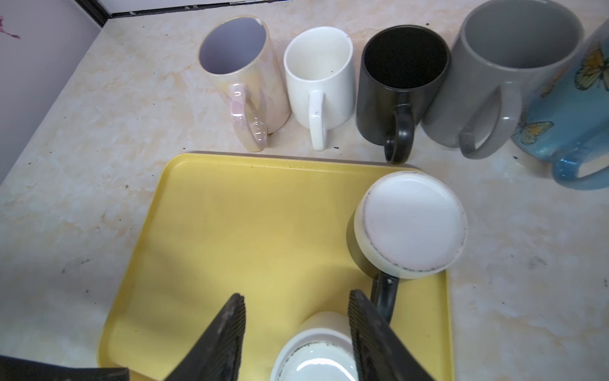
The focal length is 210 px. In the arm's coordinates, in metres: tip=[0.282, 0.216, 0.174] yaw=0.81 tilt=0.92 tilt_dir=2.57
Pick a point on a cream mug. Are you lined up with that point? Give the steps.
Cream mug: at (318, 57)
Spot straight below the gripper: (326, 292)
Gap right in the picture ~ 0.013 m, after correcting for the viewing angle (in raw pixels, the point is left of the landing spot)
Gap up in the picture ~ 0.261 m
Picture right, in the arm's axes = (cos(yaw), sin(yaw)) = (cos(0.81), sin(0.81)) = (0.689, 0.724)
Picture up, in the arm's axes = (-sin(yaw), cos(yaw)) = (-0.724, 0.689)
Move = gap right * picture right + gap up * picture up = 0.013 * (0.689, 0.724) + 0.261 * (-0.724, 0.689) = (-0.180, 0.189) m
Goal = tip + move = (0.282, 0.216) + (-0.180, 0.189) = (0.102, 0.405) m
Distance to move = sqrt((-0.180)**2 + 0.189**2) = 0.261 m
Lined up (within 0.02 m)? 0.261 >= 0.02, so no
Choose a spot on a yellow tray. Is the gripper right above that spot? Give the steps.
Yellow tray: at (244, 229)
Spot straight below the gripper: (326, 292)
Gap right in the picture ~ -0.103 m
Gap up in the picture ~ 0.070 m
Picture right, in the arm's axes = (cos(yaw), sin(yaw)) = (cos(0.81), sin(0.81)) = (0.689, 0.724)
Picture up, in the arm's axes = (-sin(yaw), cos(yaw)) = (-0.724, 0.689)
Move = gap right * picture right + gap up * picture up = -0.103 * (0.689, 0.724) + 0.070 * (-0.724, 0.689) = (-0.122, -0.026) m
Goal = tip + move = (0.282, 0.216) + (-0.122, -0.026) = (0.160, 0.190) m
Distance to move = sqrt((-0.122)**2 + (-0.026)**2) = 0.125 m
Lined up (within 0.02 m)? 0.125 >= 0.02, so no
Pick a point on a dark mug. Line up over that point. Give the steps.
Dark mug: at (407, 53)
Spot straight below the gripper: (326, 292)
Gap right in the picture ~ 0.111 m
Gap up in the picture ~ 0.226 m
Picture right, in the arm's axes = (cos(yaw), sin(yaw)) = (cos(0.81), sin(0.81)) = (0.689, 0.724)
Picture up, in the arm's axes = (-sin(yaw), cos(yaw)) = (-0.724, 0.689)
Move = gap right * picture right + gap up * picture up = 0.111 * (0.689, 0.724) + 0.226 * (-0.724, 0.689) = (-0.087, 0.236) m
Goal = tip + move = (0.282, 0.216) + (-0.087, 0.236) = (0.195, 0.452) m
Distance to move = sqrt((-0.087)**2 + 0.236**2) = 0.252 m
Lined up already (within 0.02 m)? 0.252 >= 0.02, so no
